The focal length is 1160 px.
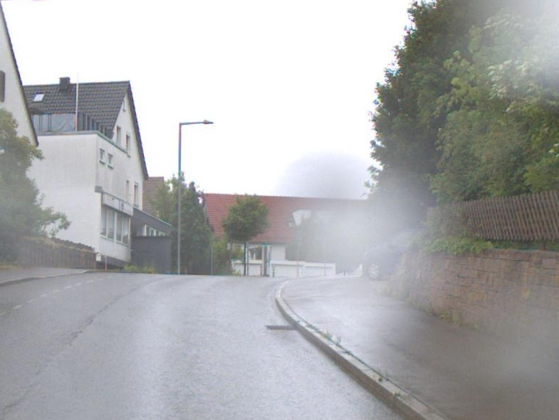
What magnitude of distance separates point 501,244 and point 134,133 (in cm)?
5592

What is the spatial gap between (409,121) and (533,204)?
77.2ft

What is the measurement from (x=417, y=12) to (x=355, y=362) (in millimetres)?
27884

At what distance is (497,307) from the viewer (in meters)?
16.7

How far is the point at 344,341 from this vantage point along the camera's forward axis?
15.9 metres

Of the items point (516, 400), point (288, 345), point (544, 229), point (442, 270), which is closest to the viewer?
point (516, 400)

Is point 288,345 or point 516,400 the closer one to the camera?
point 516,400

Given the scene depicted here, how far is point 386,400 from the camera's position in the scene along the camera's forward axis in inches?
433

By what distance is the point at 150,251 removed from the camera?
209ft

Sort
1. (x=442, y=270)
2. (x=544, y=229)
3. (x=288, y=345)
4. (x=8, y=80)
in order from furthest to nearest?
1. (x=8, y=80)
2. (x=442, y=270)
3. (x=288, y=345)
4. (x=544, y=229)

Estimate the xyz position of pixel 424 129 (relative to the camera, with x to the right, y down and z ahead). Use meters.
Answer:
(4.67, -2.49, 38.17)

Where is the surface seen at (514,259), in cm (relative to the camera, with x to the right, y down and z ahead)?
(319, 65, 1615)

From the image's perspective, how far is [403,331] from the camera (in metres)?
17.7

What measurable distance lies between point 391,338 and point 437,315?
160 inches

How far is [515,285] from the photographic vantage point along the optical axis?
15892 mm

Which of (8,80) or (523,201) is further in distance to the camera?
(8,80)

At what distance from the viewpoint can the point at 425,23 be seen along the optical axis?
39915 millimetres

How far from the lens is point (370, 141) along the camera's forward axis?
4027 cm

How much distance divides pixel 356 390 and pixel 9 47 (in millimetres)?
39964

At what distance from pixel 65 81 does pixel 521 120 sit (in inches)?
2133

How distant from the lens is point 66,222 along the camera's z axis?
4823 centimetres

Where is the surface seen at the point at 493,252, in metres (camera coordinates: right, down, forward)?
(3.11, 0.59, 17.22)
